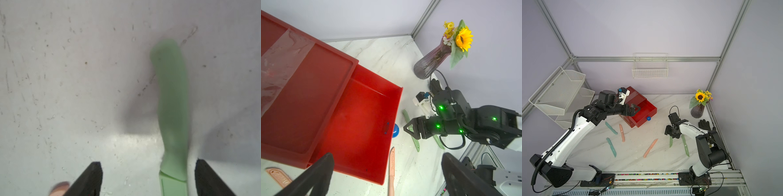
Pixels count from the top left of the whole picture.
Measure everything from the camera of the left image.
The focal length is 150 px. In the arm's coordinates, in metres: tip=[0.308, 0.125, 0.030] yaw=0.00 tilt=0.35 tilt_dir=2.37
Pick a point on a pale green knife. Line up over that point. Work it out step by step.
Pale green knife: at (170, 104)
Spot straight below the gripper: (153, 151)
Gap right in the picture ≈ 0.012 m
Gap up in the picture ≈ 0.037 m
Picture right, in the arm's axes = (cos(yaw), sin(yaw)) = (cos(0.00), sin(0.00)) = (1.000, 0.000)
Picture up, in the arm's axes = (-sin(yaw), cos(yaw)) = (0.000, 1.000)
Move = gap right × picture right + gap up × picture up = 0.012 × (1.000, 0.000) + 0.037 × (0.000, 1.000) = (0.012, 0.037) m
Target = tip + move = (0.308, 0.125) + (0.012, 0.037) = (0.320, 0.162) m
Length of the move = √(0.012² + 0.037²) = 0.039 m
Lined up to begin with (within 0.02 m)? 0.039 ≥ 0.02, so no
